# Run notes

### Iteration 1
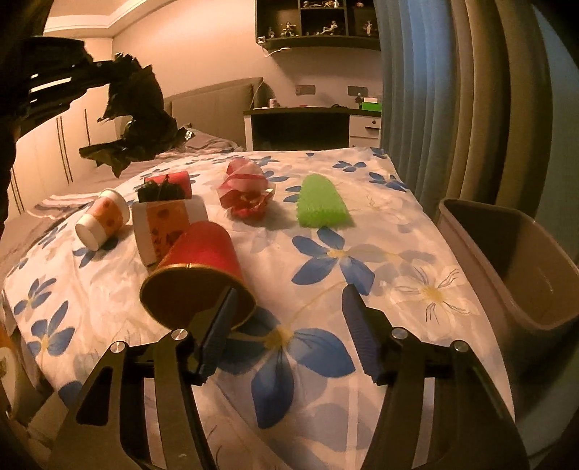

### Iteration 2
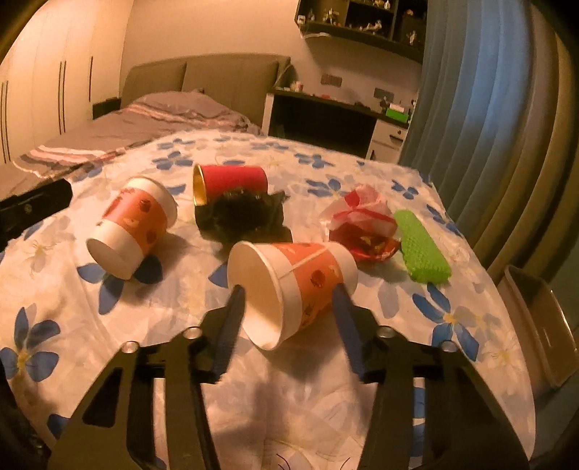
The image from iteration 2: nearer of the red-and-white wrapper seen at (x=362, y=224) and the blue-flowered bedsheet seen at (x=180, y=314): the blue-flowered bedsheet
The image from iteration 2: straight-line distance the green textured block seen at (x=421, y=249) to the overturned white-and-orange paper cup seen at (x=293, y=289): 0.215 m
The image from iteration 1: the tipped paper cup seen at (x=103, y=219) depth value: 0.245 m
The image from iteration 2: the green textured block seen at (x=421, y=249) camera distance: 0.253 m
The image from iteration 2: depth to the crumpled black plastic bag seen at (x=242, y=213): 0.185 m
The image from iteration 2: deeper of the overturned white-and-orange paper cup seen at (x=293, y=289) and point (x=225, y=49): point (x=225, y=49)
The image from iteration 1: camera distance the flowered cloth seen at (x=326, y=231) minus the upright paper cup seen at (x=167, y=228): 0.070 m
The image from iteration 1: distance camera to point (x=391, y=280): 0.193 m
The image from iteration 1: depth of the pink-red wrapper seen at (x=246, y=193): 0.284 m
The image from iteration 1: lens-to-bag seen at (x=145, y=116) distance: 0.162 m
